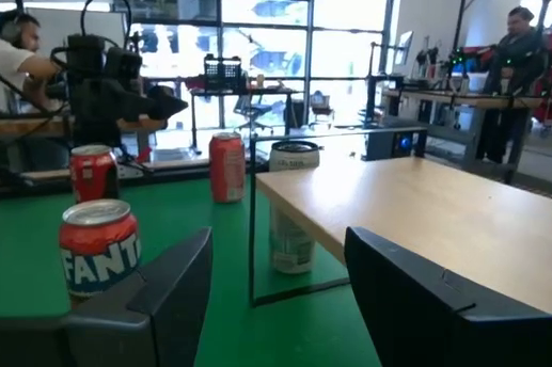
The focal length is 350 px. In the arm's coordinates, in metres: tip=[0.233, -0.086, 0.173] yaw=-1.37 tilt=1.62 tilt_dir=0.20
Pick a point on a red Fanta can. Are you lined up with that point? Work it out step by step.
Red Fanta can: pixel (98, 246)
Spot straight below the gripper: below the picture
Error right in the picture ≈ -0.140 m
Error up in the picture ≈ 0.162 m
Picture right, in the arm's axes = (cos(yaw), sin(yaw)) = (cos(-1.37), sin(-1.37)) = (0.199, -0.980)
Picture up, in the arm's axes = (-sin(yaw), cos(yaw)) = (0.980, 0.199)
Move = error right * picture right + error up * picture up = -0.140 * (0.199, -0.980) + 0.162 * (0.980, 0.199) = (0.131, 0.169) m
Goal = tip + move = (0.233, -0.086) + (0.131, 0.169) = (0.364, 0.083) m
Length of the move = sqrt(0.131^2 + 0.169^2) = 0.214 m
Lined up (within 0.02 m)? 0.214 >= 0.02, so no
